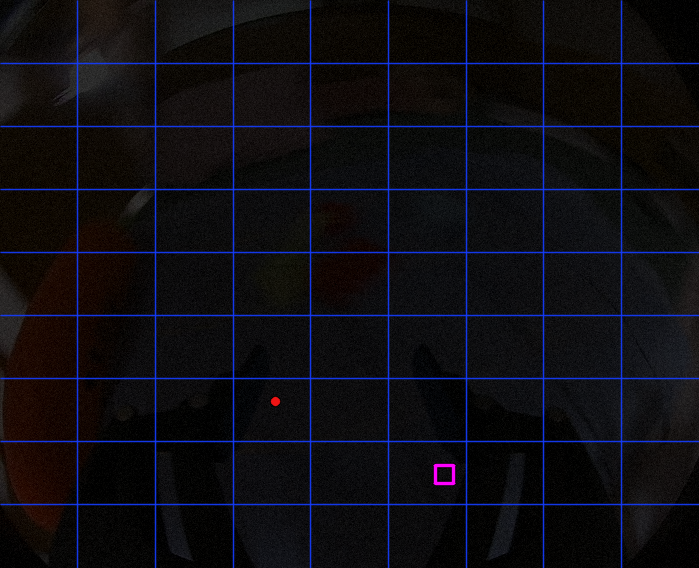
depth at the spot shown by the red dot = 22.6 centimeters
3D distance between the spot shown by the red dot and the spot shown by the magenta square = 16.3 centimeters
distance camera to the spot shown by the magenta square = 16.3 centimeters
